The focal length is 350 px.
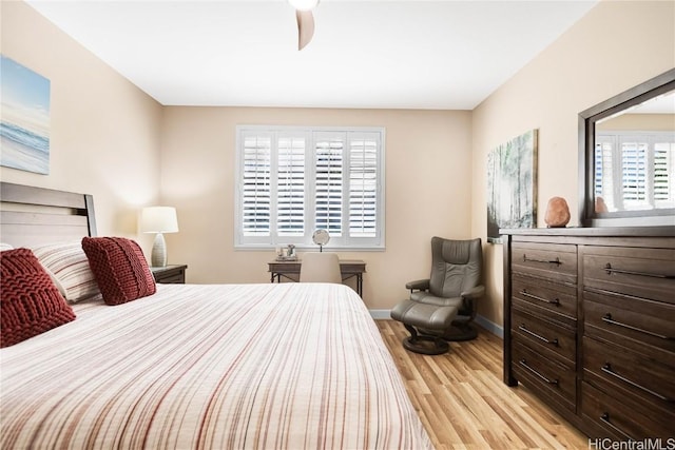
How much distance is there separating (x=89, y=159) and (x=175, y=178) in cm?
140

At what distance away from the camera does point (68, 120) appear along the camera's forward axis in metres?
2.84

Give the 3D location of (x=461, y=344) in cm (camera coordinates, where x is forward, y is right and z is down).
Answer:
(360, 127, 122)

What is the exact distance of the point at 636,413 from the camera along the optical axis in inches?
60.6

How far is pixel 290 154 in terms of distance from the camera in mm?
4527

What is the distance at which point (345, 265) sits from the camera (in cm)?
412

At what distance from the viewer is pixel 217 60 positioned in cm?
326

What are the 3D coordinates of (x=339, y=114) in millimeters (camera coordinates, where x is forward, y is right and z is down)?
(4555, 20, -1434)

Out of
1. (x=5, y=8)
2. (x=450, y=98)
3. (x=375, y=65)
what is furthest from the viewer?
(x=450, y=98)

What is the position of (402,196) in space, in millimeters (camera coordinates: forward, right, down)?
(4570, 843, -370)

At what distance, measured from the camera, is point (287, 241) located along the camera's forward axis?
4.54 meters

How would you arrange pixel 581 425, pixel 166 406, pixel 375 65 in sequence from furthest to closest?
pixel 375 65, pixel 581 425, pixel 166 406

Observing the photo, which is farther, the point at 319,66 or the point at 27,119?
the point at 319,66

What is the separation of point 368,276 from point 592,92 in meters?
2.96

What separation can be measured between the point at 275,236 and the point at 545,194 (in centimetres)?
303

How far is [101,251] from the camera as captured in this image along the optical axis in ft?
6.84

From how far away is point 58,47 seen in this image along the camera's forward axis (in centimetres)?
274

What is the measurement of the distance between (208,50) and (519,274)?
10.2 ft

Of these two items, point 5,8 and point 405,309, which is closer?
point 5,8

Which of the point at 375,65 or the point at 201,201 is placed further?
the point at 201,201

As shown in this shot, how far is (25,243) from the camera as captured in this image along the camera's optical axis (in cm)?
235

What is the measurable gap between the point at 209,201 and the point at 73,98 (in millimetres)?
1851

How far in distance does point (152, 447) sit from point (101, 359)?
17.6 inches
